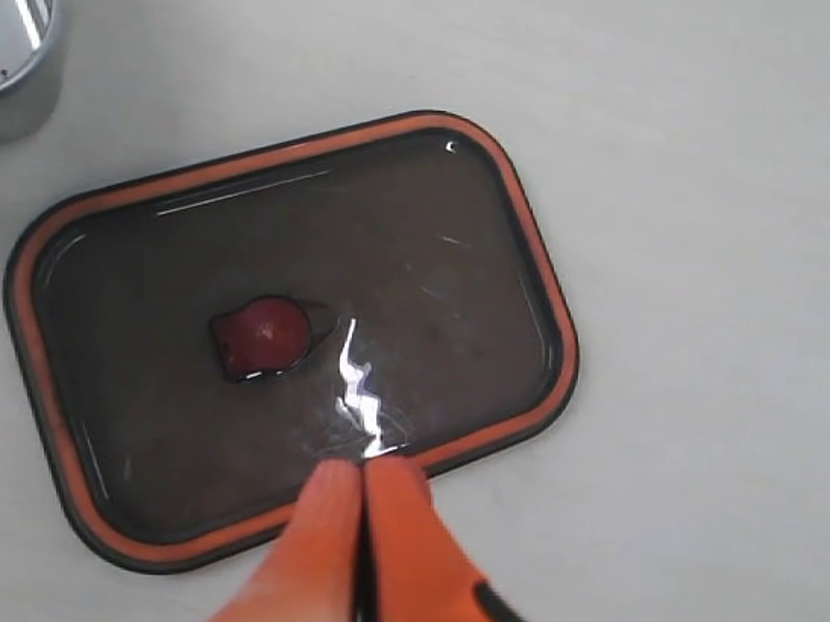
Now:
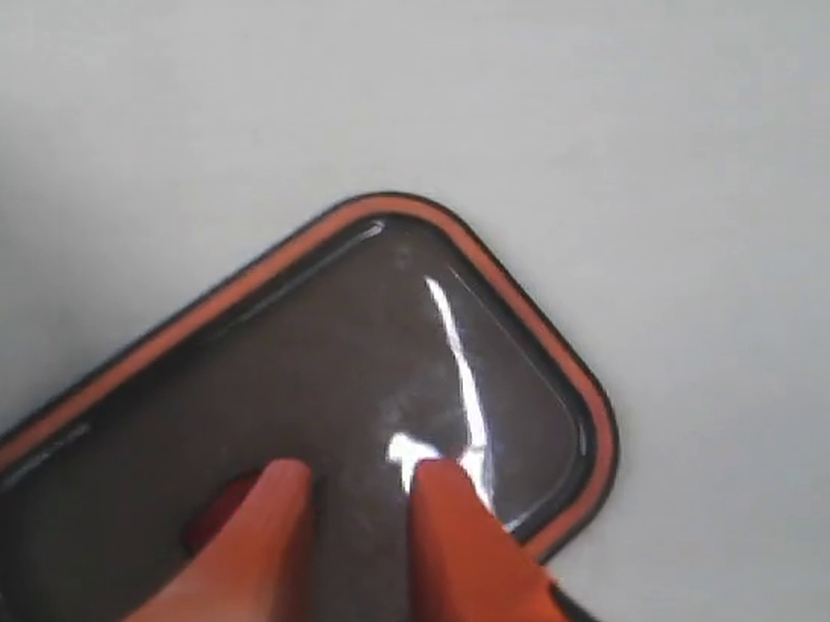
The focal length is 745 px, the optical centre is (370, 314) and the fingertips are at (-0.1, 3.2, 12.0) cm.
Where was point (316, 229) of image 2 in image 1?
[389, 125]
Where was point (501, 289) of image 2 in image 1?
[525, 225]
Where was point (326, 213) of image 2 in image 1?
[404, 115]
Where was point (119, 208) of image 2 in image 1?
[238, 50]
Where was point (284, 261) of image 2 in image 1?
[351, 141]
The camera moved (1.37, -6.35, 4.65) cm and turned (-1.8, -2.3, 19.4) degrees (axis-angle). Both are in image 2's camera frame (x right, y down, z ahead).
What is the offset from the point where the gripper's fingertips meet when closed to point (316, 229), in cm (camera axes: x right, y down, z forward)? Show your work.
In image 1: (389, 125)
Lens distortion: small
With the camera's turn undone = (389, 125) rotated by (1.8, 2.3, -19.4) degrees = (350, 100)
Shift in y = 100 - 229 = -129 px
Pixels from centre = 100 - 314 = -214 px
Depth = (focal length × move down - pixels from centre × move ahead) / shift = (745 × (-6.35) - (-214) × 4.65) / (-129) = (-4730.75 - (-995.1)) / (-129) = -3735.65 / (-129) = 29.0 cm
Right of the camera = (x - centre x) × depth / focal length = (316 - 370) × 29.0 / 745 = -2.1 cm
Down from the camera = (y - centre y) × depth / focal length = (229 - 314) × 29.0 / 745 = -3.3 cm
Offset = (right, down, depth) - fingertips = (-2.1, -3.3, 29.0) - (-0.1, 3.2, 12.0) = (-2.0, -6.5, 17.0) cm
If I closed now, would that point be between the fingertips? no
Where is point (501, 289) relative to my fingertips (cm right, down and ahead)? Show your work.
In image 1: (525, 225)
Lens distortion: small
With the camera's turn undone = (525, 225) rotated by (1.8, 2.3, -19.4) degrees = (514, 149)
Shift in y = 149 - 289 = -140 px
Pixels from centre = 149 - 314 = -165 px
Depth = (focal length × move down - pixels from centre × move ahead) / shift = (745 × (-6.35) - (-165) × 4.65) / (-140) = (-4730.75 - (-767.25)) / (-140) = -3963.5 / (-140) = 28.3 cm
Right of the camera = (x - centre x) × depth / focal length = (501 - 370) × 28.3 / 745 = 5.0 cm
Down from the camera = (y - centre y) × depth / focal length = (289 - 314) × 28.3 / 745 = -0.9 cm
Offset = (right, down, depth) - fingertips = (5.0, -0.9, 28.3) - (-0.1, 3.2, 12.0) = (5.1, -4.1, 16.3) cm
If I closed now, would that point be between the fingertips? no
